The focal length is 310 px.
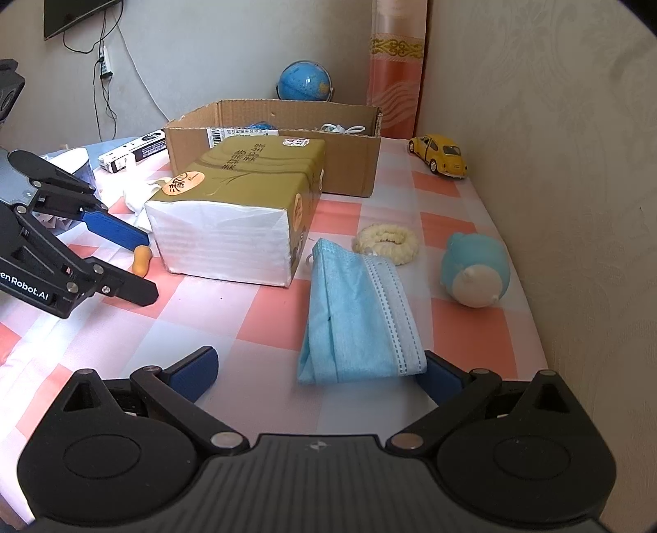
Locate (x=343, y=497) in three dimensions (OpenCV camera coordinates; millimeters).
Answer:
(4, 36, 41)

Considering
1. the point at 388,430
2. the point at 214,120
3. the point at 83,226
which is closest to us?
the point at 388,430

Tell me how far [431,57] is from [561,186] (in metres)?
0.674

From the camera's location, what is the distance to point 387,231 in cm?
22.9

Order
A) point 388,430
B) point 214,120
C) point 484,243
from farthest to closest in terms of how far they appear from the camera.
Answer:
point 214,120 > point 484,243 > point 388,430

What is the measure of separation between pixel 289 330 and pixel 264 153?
133 mm

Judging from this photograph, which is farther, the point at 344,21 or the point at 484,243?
the point at 344,21

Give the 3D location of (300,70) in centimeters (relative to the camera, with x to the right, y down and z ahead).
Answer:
(-7.1, -74.8, 89.4)

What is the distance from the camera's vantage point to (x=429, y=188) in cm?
32.0

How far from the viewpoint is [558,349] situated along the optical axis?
152mm

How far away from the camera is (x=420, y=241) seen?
23.9cm

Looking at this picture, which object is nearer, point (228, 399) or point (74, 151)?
point (228, 399)

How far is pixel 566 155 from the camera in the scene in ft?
0.510

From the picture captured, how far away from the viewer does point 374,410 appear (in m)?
0.136

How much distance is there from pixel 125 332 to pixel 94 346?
0.025m

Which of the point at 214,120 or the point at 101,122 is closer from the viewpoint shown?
the point at 214,120

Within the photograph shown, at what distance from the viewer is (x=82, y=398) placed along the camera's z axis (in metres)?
0.063

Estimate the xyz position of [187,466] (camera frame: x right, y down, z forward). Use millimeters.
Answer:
(-25, 34, 45)

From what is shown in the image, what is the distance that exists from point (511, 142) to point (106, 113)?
1.838 metres

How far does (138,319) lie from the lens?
172 millimetres

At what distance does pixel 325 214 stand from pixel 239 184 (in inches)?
4.17

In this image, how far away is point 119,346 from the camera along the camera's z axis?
15.4cm

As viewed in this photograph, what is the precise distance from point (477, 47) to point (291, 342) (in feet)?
1.541
